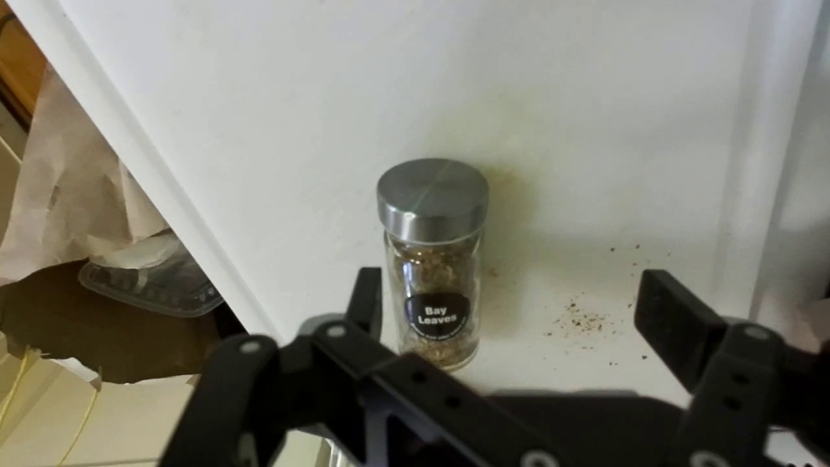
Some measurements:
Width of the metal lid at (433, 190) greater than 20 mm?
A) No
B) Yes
B
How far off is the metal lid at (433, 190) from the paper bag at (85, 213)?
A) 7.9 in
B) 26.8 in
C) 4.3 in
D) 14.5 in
D
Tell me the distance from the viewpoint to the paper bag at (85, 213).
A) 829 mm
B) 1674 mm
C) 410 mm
C
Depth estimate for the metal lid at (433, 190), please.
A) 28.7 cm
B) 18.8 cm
B
